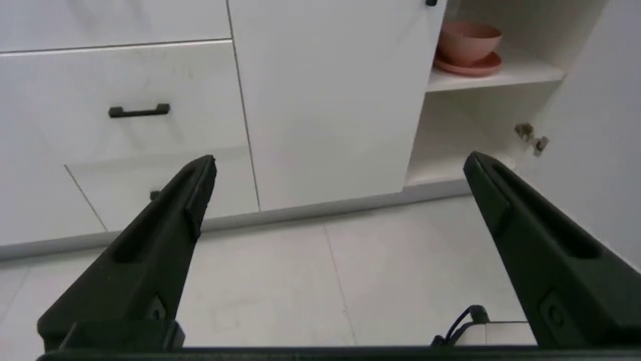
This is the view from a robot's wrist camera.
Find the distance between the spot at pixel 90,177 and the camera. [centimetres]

68.0

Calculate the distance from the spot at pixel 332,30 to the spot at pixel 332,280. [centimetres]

55.0

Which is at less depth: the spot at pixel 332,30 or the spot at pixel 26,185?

spot at pixel 332,30

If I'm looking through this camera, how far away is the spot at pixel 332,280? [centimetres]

79.8

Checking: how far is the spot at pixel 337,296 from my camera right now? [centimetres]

77.0

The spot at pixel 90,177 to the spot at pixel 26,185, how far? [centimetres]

12.3

